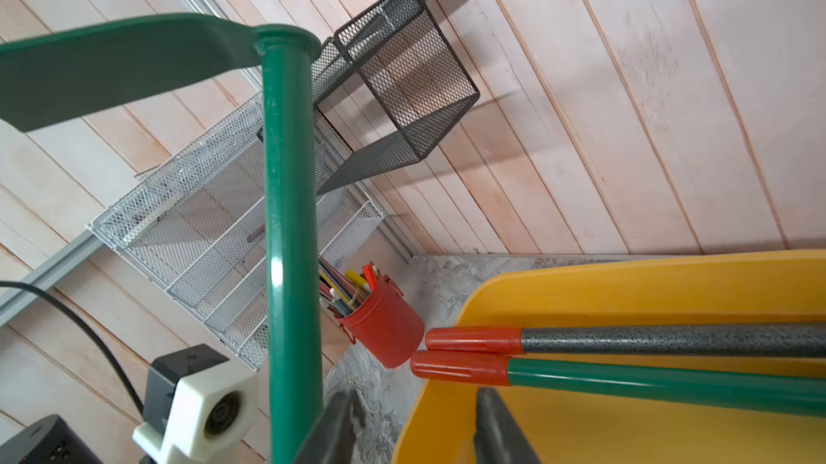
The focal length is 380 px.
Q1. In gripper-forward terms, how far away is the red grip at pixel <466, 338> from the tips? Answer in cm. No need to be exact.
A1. roughly 23 cm

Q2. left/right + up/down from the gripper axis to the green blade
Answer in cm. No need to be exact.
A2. 14 cm left, then 6 cm up

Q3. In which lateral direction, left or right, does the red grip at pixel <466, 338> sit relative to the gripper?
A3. right

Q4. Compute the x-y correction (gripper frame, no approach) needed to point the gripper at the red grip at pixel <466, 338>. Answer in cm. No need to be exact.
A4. 5 cm right, then 21 cm down

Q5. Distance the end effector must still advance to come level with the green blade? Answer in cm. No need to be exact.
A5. roughly 9 cm

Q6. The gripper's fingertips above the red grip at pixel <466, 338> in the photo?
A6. no

